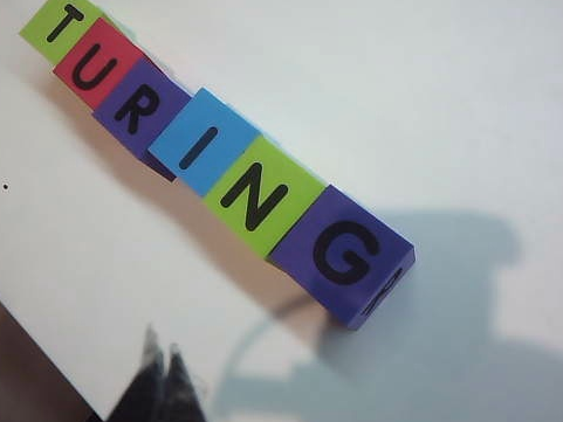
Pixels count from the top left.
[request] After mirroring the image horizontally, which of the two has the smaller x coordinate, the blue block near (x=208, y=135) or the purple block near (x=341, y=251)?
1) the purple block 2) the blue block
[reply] 1) the purple block
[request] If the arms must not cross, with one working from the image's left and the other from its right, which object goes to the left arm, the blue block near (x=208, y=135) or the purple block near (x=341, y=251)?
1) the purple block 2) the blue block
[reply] 2) the blue block
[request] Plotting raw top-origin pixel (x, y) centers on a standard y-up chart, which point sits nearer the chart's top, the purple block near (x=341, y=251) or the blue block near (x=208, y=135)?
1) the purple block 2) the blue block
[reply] 1) the purple block
